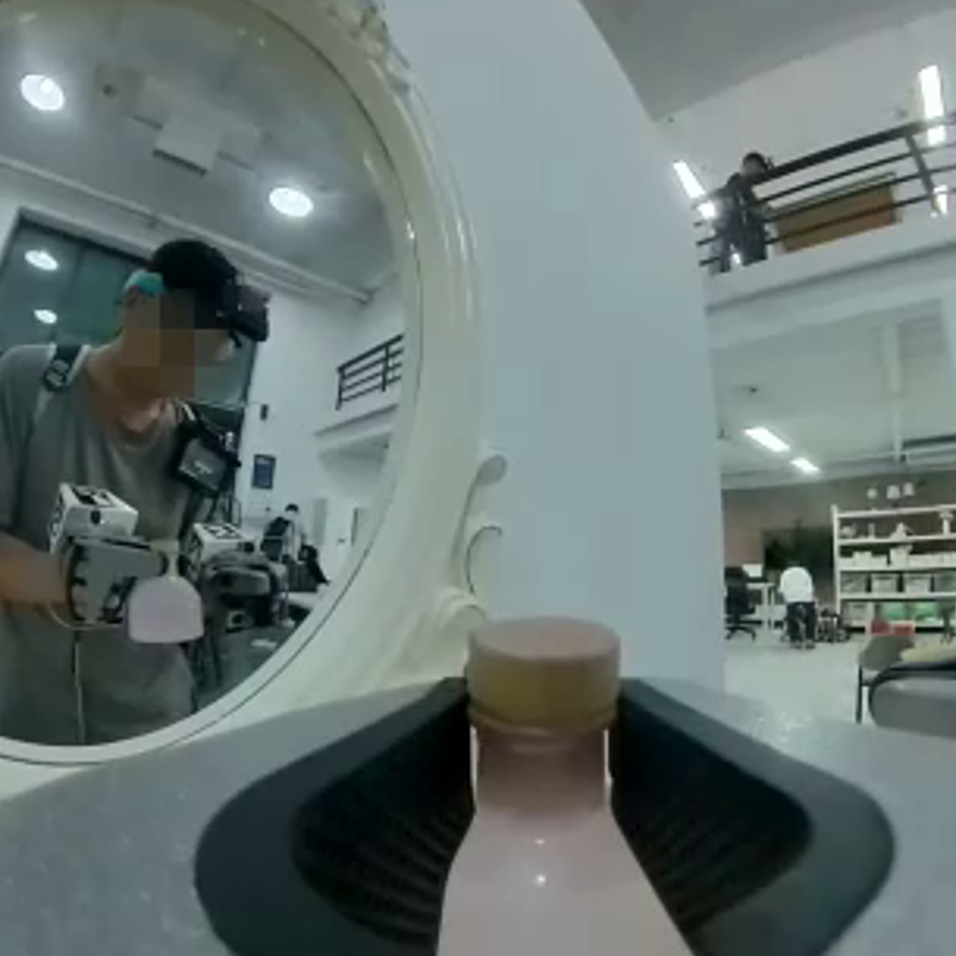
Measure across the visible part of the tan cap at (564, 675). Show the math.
True size ≈ 3.4 cm
Edge pixels: (468, 675), (619, 675)
Size in pixels = 619 - 468 = 151 px
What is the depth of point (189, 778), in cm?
5.8
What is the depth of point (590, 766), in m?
0.10
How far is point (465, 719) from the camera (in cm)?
10.0
